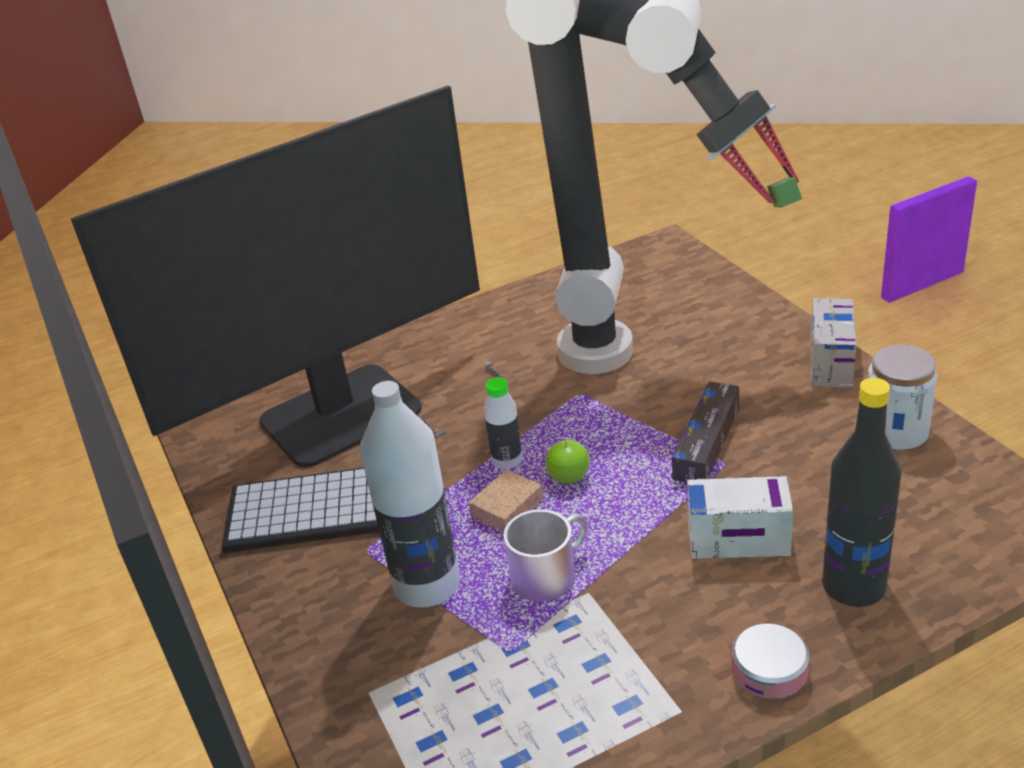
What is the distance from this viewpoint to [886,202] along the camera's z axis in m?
3.965

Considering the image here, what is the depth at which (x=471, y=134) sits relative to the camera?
4822mm

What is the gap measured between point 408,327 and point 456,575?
0.635 m

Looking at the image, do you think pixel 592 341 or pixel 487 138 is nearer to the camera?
pixel 592 341

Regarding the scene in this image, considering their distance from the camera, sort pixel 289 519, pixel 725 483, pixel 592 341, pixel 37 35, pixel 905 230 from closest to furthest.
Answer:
pixel 725 483 → pixel 289 519 → pixel 592 341 → pixel 905 230 → pixel 37 35

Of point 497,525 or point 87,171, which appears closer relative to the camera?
point 497,525

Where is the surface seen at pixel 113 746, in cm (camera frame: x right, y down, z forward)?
(-85.5, 77.8, 241.1)

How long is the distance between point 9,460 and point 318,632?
2243 millimetres

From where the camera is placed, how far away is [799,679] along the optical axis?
124.2 cm

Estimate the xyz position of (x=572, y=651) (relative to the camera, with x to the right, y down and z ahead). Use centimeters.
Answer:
(7.2, 31.8, 133.6)

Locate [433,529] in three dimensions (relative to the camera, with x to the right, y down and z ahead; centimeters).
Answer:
(-9.4, 17.5, 135.3)

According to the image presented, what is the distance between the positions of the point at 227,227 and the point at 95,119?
12.803 ft

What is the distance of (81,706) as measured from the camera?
2.509 m

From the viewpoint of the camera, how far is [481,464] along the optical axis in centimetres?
163.3

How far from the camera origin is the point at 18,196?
1130 mm

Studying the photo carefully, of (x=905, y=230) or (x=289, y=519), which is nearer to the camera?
(x=289, y=519)

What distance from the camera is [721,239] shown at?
12.721 ft

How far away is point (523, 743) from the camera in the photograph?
1.240 metres

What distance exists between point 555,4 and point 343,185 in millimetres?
384

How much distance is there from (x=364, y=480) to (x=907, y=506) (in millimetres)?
740

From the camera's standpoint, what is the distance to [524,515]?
142.0 cm

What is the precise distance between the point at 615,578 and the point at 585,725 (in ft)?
0.738

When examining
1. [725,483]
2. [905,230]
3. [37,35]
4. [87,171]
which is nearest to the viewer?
[725,483]
